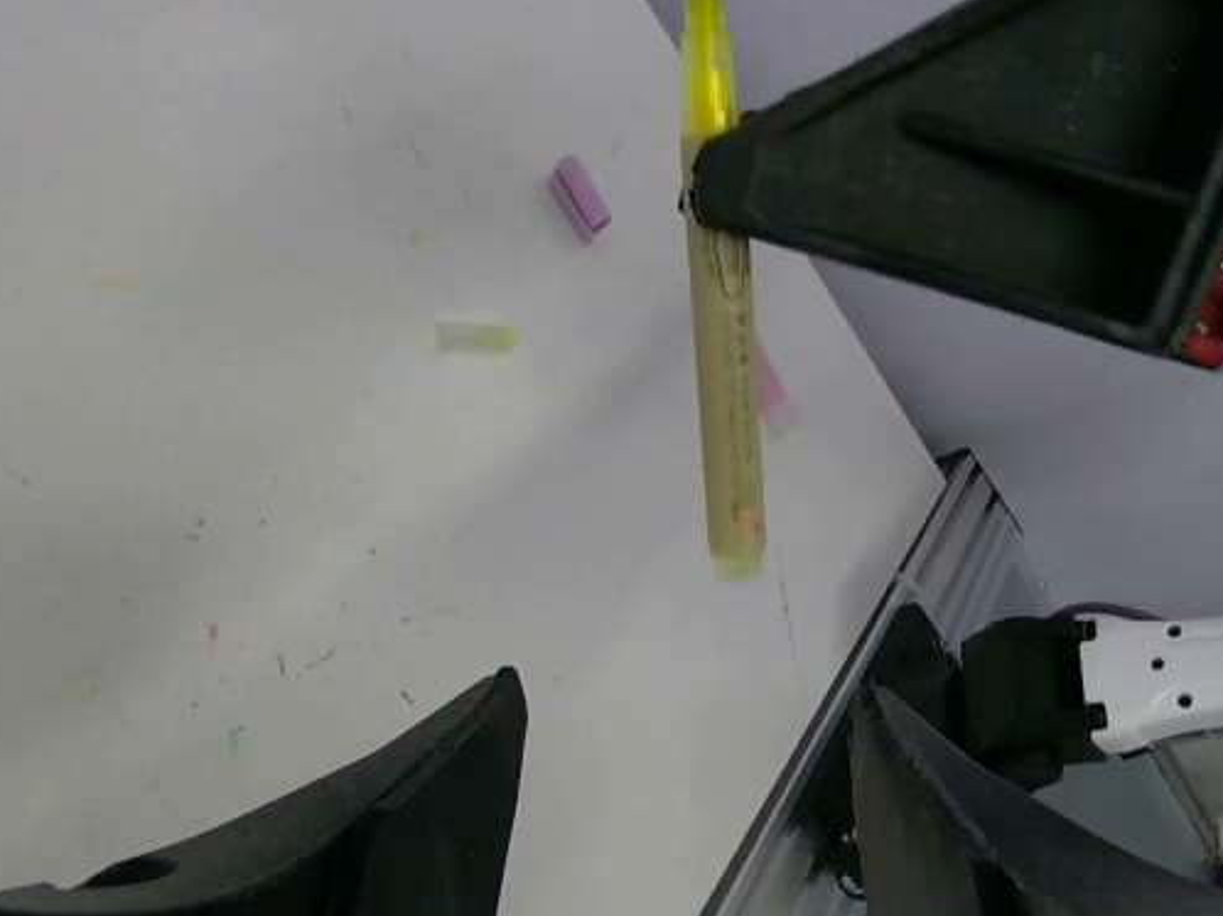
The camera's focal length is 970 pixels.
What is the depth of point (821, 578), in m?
0.618
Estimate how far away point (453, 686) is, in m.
0.415
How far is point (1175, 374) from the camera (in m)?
0.685
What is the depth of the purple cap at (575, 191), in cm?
51.1
